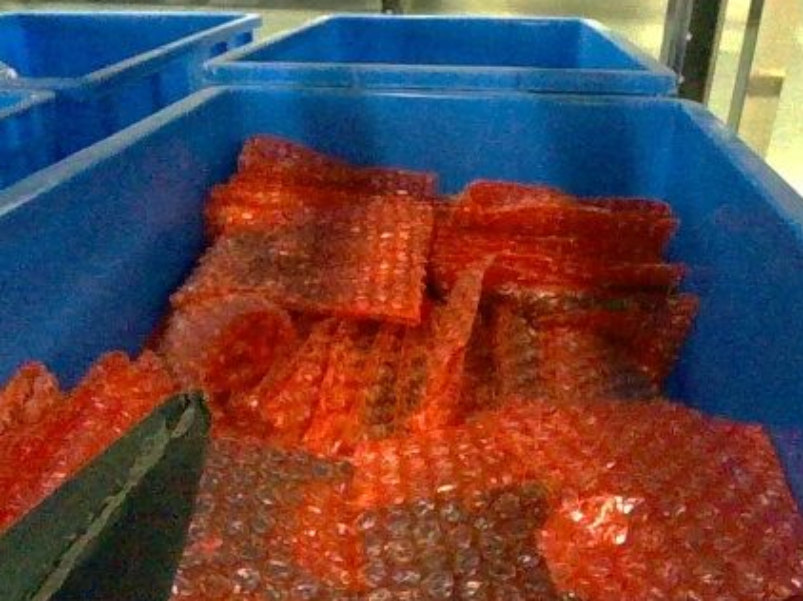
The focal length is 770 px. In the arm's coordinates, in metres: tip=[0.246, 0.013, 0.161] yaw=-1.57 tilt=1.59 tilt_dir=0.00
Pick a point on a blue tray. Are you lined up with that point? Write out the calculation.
Blue tray: at (56, 272)
Spot straight below the gripper: below the image
Gap right in the image: about -0.184 m
Gap up in the image: about 0.212 m
Image right, in the arm's axes = (cos(yaw), sin(yaw)) = (cos(-1.57), sin(-1.57)) = (0.001, -1.000)
Image up, in the arm's axes = (-sin(yaw), cos(yaw)) = (1.000, 0.001)
Move = gap right * image right + gap up * image up = -0.184 * (0.001, -1.000) + 0.212 * (1.000, 0.001) = (0.212, 0.184) m
New position = tip + move = (0.246, 0.013) + (0.212, 0.184) = (0.458, 0.197) m
Distance to move = sqrt(0.212^2 + 0.184^2) = 0.281 m
Lined up (within 0.02 m)? 0.281 >= 0.02, so no
